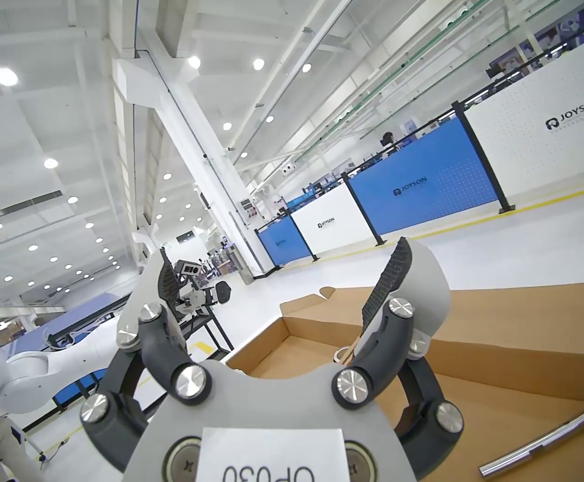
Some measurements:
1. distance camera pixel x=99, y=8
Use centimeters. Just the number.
211.5
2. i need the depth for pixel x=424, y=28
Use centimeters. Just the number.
371.2
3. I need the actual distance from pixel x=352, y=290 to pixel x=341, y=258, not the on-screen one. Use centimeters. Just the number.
283.5
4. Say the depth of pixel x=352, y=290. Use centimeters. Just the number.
74.9
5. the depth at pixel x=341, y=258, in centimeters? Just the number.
347.7
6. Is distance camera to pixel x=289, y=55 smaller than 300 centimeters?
no
